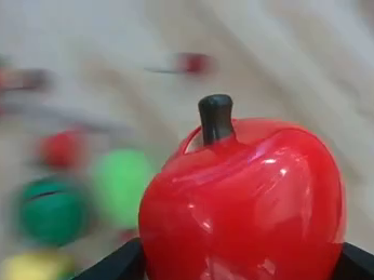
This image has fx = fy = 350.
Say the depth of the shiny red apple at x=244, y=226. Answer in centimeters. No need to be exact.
Roughly 8 cm.
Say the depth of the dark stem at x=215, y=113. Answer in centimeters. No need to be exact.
Roughly 9 cm.
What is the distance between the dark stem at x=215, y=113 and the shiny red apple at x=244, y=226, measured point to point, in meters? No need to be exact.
Roughly 0.03 m.
